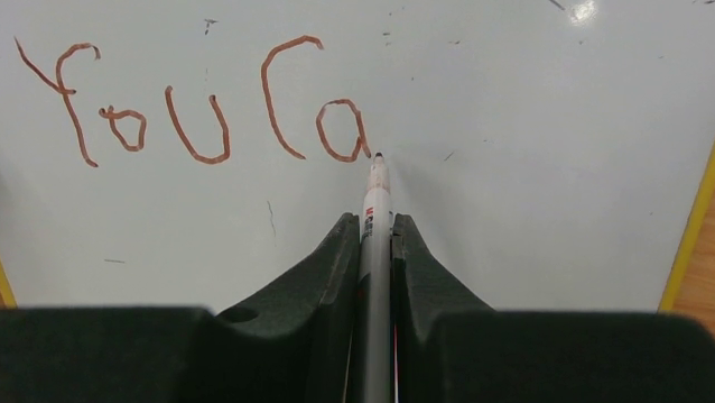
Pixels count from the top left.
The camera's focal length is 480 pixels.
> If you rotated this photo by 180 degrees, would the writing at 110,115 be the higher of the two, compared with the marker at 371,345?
No
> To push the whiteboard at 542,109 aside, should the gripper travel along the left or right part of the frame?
Right
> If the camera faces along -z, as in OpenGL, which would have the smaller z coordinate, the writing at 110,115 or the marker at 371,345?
The writing
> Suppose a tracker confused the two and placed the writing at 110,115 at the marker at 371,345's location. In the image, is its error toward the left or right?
Right
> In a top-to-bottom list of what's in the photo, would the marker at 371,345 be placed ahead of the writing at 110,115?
No
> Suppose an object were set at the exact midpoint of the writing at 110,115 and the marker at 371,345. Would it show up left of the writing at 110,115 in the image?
No
